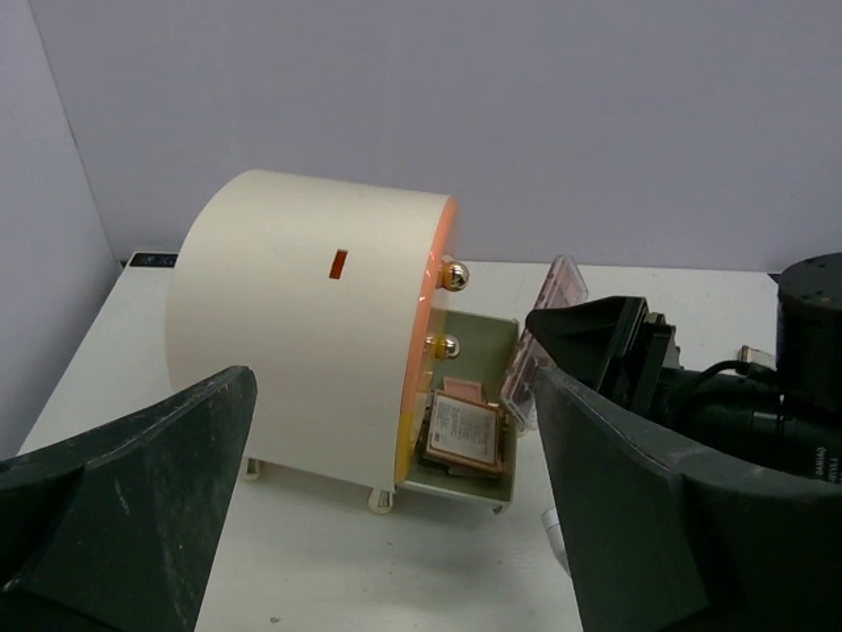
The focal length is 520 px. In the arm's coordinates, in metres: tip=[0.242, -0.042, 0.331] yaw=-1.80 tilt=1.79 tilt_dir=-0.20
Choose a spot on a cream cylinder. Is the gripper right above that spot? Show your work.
Cream cylinder: at (303, 316)
Where the gripper would land: below the picture
Error right in the picture ≈ -0.053 m
Error up in the picture ≈ 0.149 m
Picture right, in the arm's axes = (cos(yaw), sin(yaw)) = (cos(-1.80), sin(-1.80)) = (-0.227, -0.974)
Picture up, in the arm's axes = (-sin(yaw), cos(yaw)) = (0.974, -0.227)
Move = error right × picture right + error up × picture up = -0.053 × (-0.227, -0.974) + 0.149 × (0.974, -0.227) = (0.157, 0.018) m
Goal = tip + move = (0.242, -0.042) + (0.157, 0.018) = (0.399, -0.024) m
Distance to move = √(0.157² + 0.018²) = 0.158 m
Lined up (within 0.02 m)? 0.158 ≥ 0.02, so no
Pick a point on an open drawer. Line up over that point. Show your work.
Open drawer: at (484, 332)
Where the gripper would land: below the picture
Error right in the picture ≈ 0.104 m
Error up in the picture ≈ 0.312 m
Picture right, in the arm's axes = (cos(yaw), sin(yaw)) = (cos(-1.80), sin(-1.80)) = (-0.227, -0.974)
Picture up, in the arm's axes = (-sin(yaw), cos(yaw)) = (0.974, -0.227)
Move = error right × picture right + error up × picture up = 0.104 × (-0.227, -0.974) + 0.312 × (0.974, -0.227) = (0.280, -0.172) m
Goal = tip + move = (0.242, -0.042) + (0.280, -0.172) = (0.522, -0.214) m
Distance to move = √(0.280² + (-0.172)²) = 0.329 m
Lined up to begin with (within 0.02 m)? 0.329 ≥ 0.02, so no
